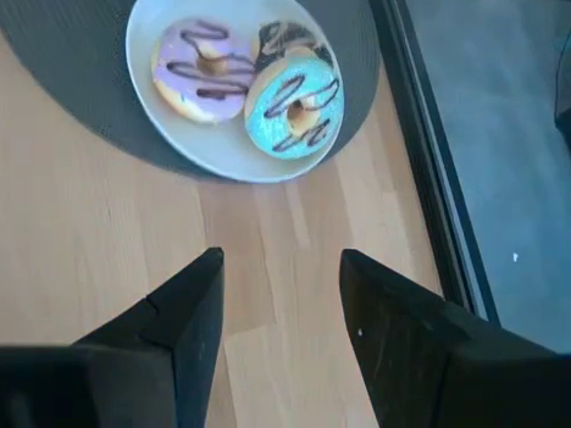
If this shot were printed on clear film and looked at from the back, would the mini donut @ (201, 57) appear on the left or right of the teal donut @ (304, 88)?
Right
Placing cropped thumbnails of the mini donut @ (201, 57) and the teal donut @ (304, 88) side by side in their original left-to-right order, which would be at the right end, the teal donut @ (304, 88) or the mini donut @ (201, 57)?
The teal donut
